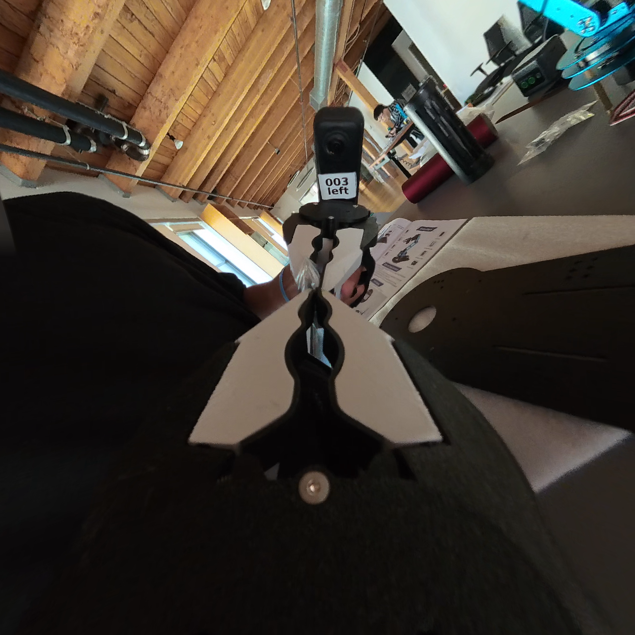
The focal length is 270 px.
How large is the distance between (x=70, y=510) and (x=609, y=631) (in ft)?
0.858

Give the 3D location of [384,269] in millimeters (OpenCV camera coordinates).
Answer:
(141, -100, 556)

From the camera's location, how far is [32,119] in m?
1.778

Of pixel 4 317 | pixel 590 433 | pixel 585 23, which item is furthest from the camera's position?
pixel 585 23

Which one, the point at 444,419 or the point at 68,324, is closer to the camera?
the point at 444,419

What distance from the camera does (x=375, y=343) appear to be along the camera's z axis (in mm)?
95

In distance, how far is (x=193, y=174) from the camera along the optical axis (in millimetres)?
4371

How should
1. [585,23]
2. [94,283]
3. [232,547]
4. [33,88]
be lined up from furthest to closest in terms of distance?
[33,88]
[585,23]
[94,283]
[232,547]

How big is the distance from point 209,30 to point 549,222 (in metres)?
4.046

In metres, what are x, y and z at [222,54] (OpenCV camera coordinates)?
(-1.241, -3.422, 3.465)

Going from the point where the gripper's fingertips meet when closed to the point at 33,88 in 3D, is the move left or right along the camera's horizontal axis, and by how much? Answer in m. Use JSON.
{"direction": "left", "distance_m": 1.729}

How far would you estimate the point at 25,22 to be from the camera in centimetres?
179.3

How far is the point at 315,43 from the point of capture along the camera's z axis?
4.534 meters

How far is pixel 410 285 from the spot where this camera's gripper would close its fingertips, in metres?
0.297

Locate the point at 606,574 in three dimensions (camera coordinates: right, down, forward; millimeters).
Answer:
(117, 105, 108)

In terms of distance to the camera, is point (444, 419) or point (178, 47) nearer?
point (444, 419)

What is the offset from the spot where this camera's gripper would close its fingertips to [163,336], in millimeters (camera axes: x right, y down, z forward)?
(-150, 33, 108)

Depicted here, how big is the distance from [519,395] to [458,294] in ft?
0.477

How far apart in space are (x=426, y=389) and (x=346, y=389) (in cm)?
2.3

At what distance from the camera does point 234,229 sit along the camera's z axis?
491.9 centimetres

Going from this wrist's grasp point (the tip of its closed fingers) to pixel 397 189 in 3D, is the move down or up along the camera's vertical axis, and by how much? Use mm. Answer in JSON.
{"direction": "up", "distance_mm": 2355}

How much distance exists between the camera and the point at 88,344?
21.4 centimetres

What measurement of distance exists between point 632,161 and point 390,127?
5.082 metres

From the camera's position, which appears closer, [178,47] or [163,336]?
[163,336]

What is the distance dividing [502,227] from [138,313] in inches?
16.22

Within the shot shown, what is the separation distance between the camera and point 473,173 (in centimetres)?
47.7

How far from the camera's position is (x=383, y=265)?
57.8 centimetres
